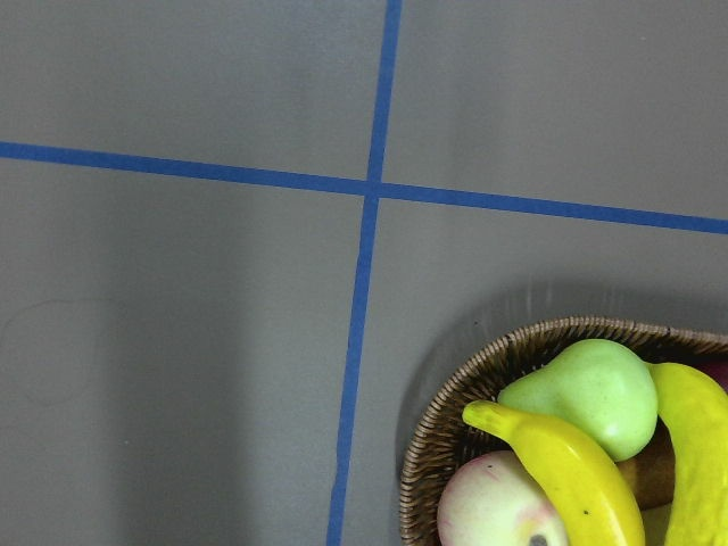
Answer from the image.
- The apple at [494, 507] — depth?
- The depth is 0.300 m.
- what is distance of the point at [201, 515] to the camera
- Looks like 0.353 m.
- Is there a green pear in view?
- yep
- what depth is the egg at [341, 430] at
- This photo doesn't show any egg.
